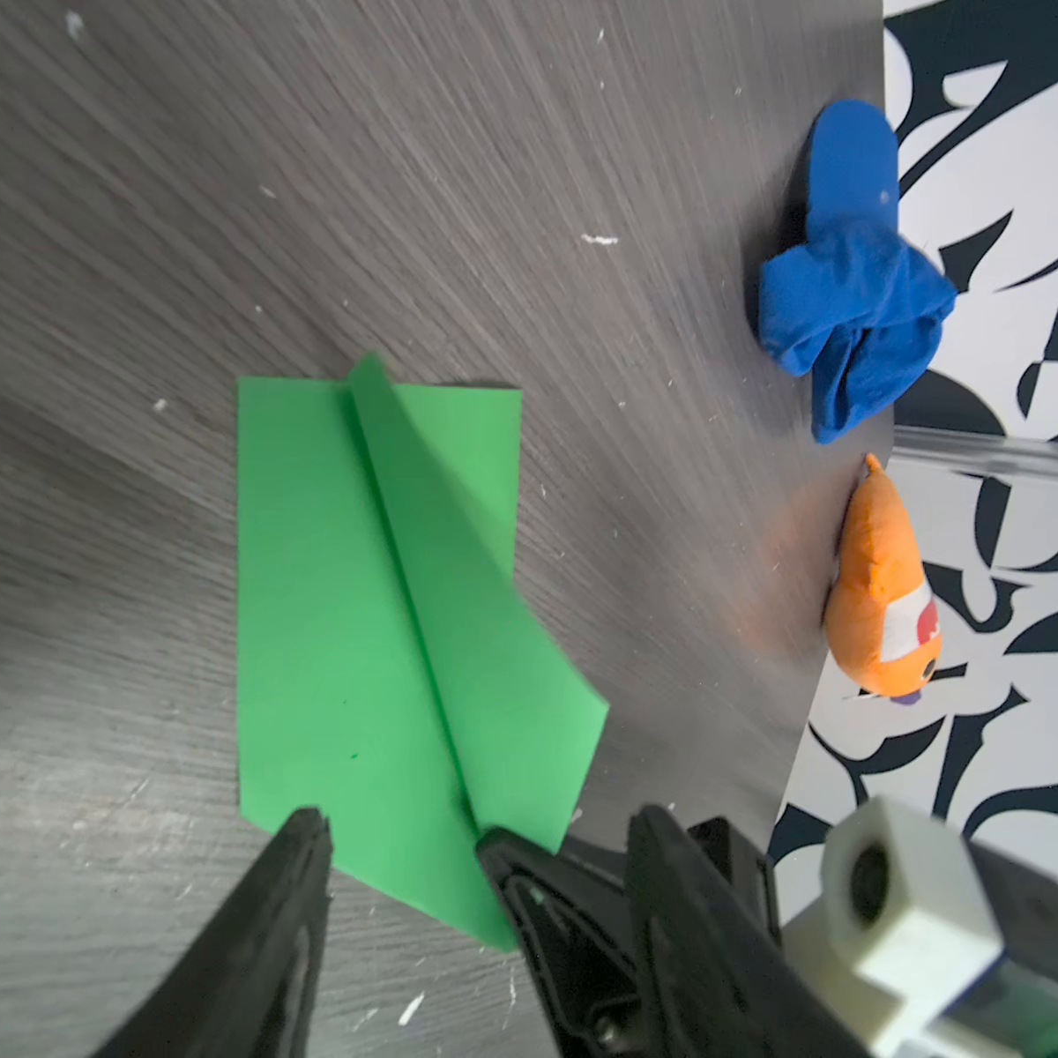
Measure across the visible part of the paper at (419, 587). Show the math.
Actual size ≈ 16.7 cm
Edges: (418, 387), (423, 909)
Size in the image = sqrt((423 - 418)^2 + (909 - 387)^2) = 522 px
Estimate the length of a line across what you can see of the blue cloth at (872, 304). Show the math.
Actual size ≈ 10.1 cm
Edges: (778, 363), (933, 267)
Size in the image = sqrt((933 - 778)^2 + (363 - 267)^2) = 182 px
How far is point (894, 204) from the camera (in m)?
0.357
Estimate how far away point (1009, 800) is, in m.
0.618
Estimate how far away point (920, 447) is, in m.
0.772
